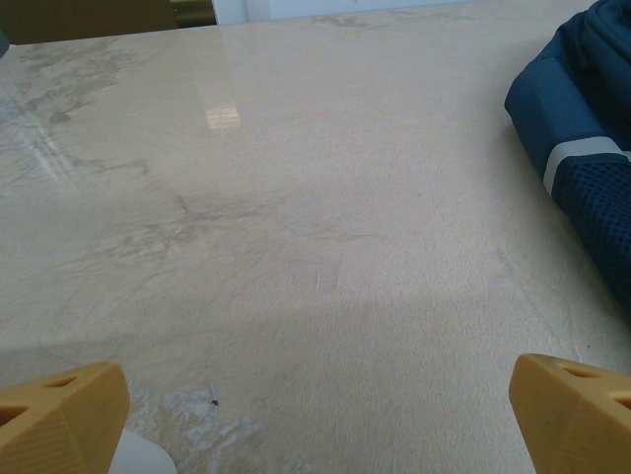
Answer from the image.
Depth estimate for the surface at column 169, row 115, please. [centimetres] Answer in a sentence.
The camera is separated from the surface at column 169, row 115 by 28 cm.
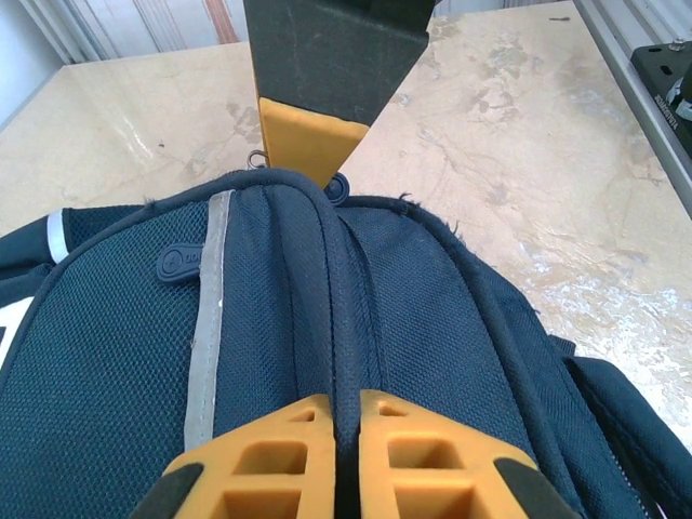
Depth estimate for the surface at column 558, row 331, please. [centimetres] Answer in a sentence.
The camera is separated from the surface at column 558, row 331 by 25 cm.
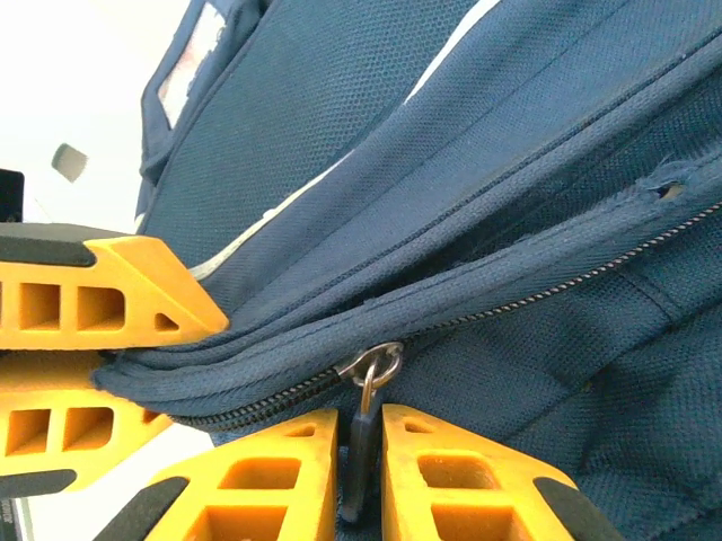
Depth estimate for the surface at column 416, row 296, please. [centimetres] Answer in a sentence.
The camera is separated from the surface at column 416, row 296 by 9 cm.
